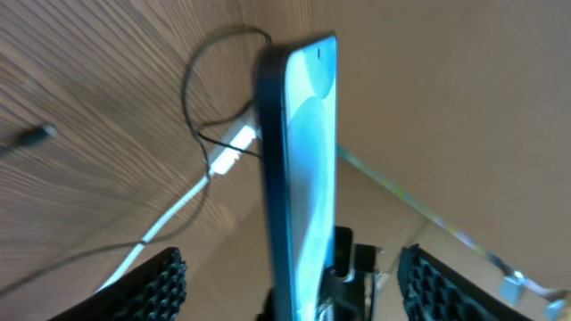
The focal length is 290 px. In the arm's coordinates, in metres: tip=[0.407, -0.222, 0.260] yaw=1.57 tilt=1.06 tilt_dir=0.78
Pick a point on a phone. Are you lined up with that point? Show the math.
Phone: pixel (299, 160)
Spot straight below the gripper: (283, 263)
Error right in the picture ≈ 0.023 m
Error up in the picture ≈ 0.025 m
Picture right, in the arm's axes = (cos(yaw), sin(yaw)) = (cos(1.57), sin(1.57)) = (0.001, 1.000)
Picture up, in the arm's axes = (-sin(yaw), cos(yaw)) = (-1.000, 0.001)
Move = error right * picture right + error up * picture up = 0.023 * (0.001, 1.000) + 0.025 * (-1.000, 0.001) = (-0.025, 0.023) m
Goal = tip + move = (0.407, -0.222) + (-0.025, 0.023) = (0.382, -0.199) m
Distance to move = sqrt((-0.025)^2 + 0.023^2) = 0.034 m
Lined up (within 0.02 m)? 0.034 >= 0.02, so no
